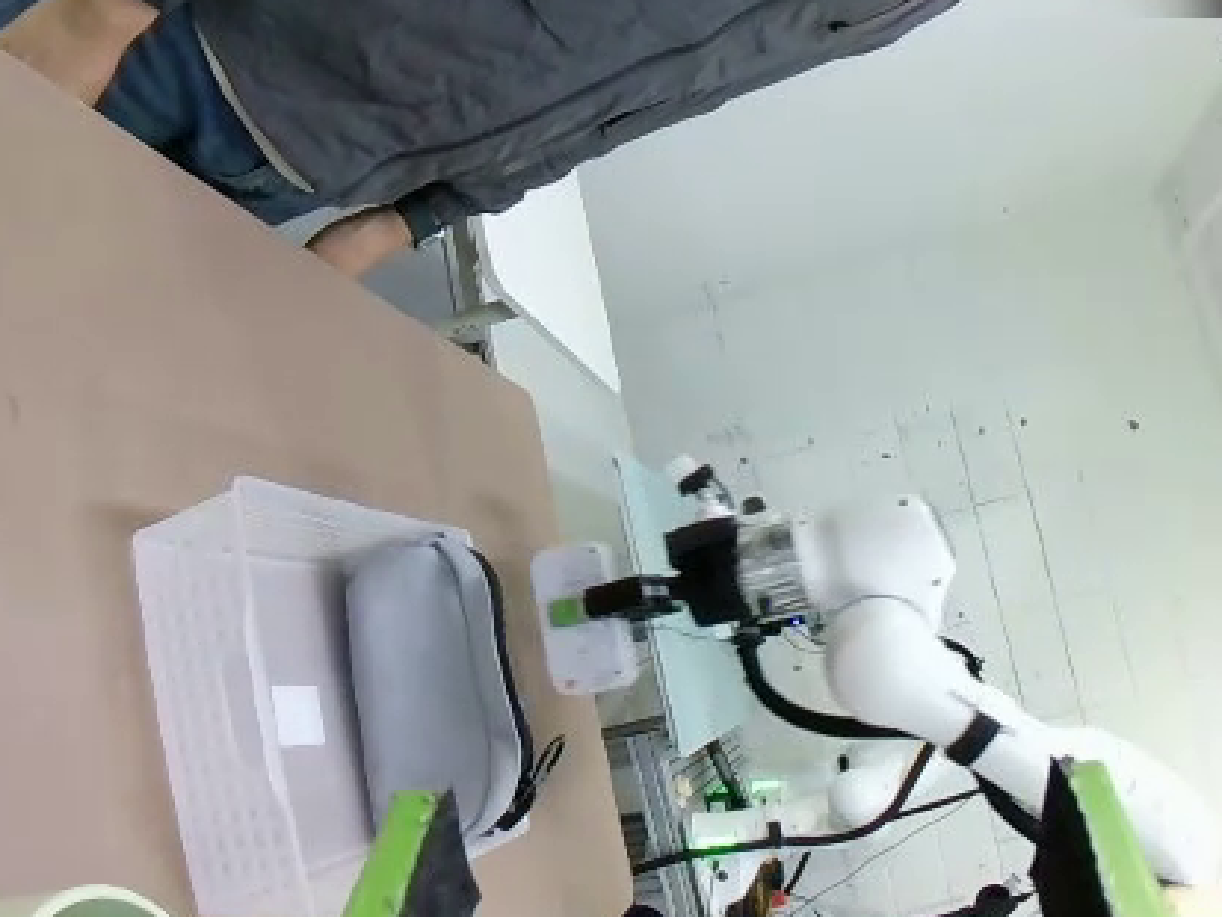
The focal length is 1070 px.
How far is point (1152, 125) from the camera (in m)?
3.10
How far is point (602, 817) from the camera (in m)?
1.09
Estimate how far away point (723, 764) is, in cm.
242.3
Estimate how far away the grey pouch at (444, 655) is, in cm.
66.6
